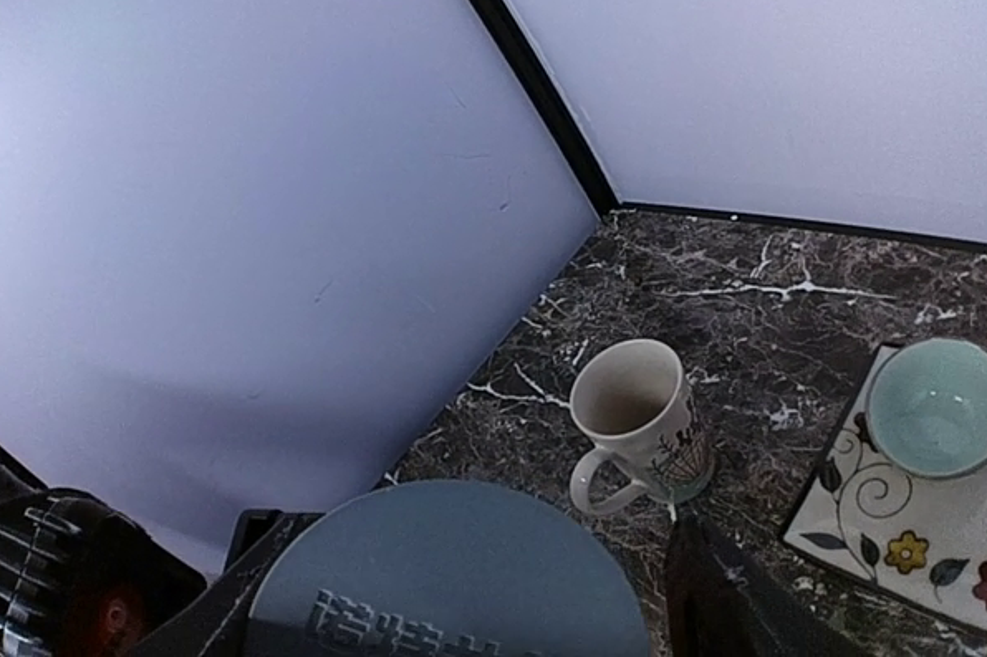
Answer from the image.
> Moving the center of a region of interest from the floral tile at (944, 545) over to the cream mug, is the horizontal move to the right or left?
left
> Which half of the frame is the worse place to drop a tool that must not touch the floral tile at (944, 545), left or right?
right
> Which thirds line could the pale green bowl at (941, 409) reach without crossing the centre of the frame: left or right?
right
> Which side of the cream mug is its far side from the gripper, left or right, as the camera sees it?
right
